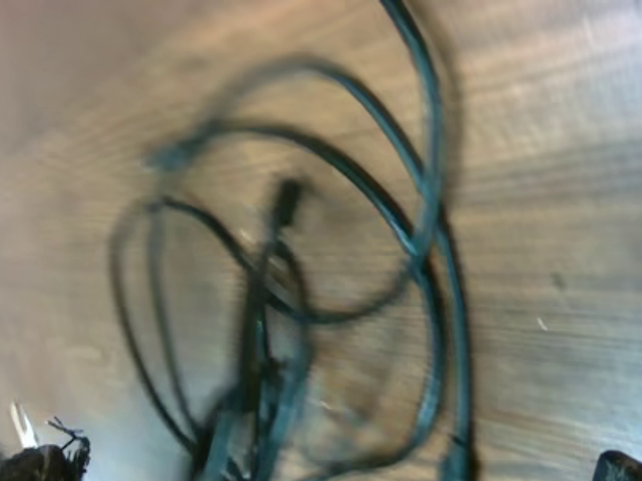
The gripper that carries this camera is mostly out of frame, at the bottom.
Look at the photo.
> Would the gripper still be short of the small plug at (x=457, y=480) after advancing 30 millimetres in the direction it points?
yes
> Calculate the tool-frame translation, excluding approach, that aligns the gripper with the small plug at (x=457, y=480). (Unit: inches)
1.6 inches to the right, 2.6 inches down
